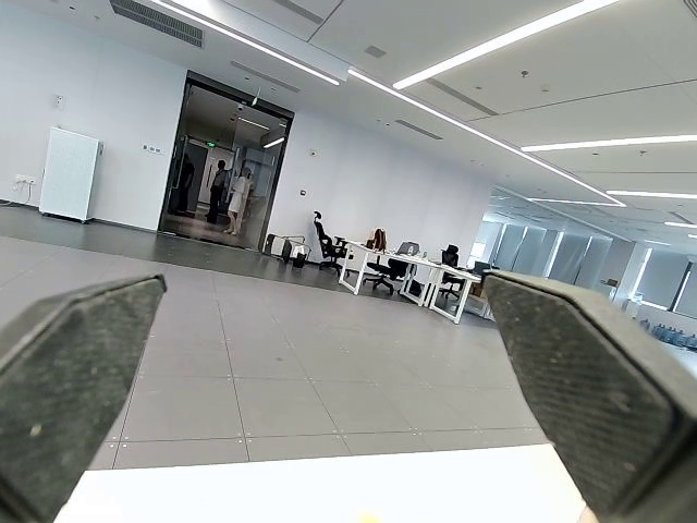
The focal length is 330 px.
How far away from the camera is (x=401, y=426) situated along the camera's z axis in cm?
171.8

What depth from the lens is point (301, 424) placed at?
4.980 feet

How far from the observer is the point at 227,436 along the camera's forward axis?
1.337 m

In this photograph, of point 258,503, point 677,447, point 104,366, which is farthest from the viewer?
point 258,503

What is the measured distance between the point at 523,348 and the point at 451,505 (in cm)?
47.0

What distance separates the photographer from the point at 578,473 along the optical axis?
7.6 cm

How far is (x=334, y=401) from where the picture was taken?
1778 millimetres

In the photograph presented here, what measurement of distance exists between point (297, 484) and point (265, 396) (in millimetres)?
1357

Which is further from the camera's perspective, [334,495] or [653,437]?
[334,495]

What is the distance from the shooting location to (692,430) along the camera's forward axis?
0.057 metres

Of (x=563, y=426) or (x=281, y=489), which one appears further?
(x=281, y=489)

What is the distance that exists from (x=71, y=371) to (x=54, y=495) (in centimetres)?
2.7

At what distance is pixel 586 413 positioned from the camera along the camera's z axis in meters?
0.072

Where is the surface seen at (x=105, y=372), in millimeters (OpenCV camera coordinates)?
(-59, 24, 81)

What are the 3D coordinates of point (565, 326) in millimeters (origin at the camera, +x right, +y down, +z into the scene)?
(48, 11, 72)

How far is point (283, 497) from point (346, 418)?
1.362 meters

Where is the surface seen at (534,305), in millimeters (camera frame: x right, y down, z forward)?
(46, 8, 80)

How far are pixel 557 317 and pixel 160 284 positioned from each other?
11.0cm

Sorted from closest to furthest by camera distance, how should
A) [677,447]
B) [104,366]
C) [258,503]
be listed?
1. [677,447]
2. [104,366]
3. [258,503]

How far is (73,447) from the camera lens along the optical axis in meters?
0.075

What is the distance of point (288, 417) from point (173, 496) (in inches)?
50.74

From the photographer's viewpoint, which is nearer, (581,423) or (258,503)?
(581,423)

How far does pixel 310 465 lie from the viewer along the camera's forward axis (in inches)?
17.50
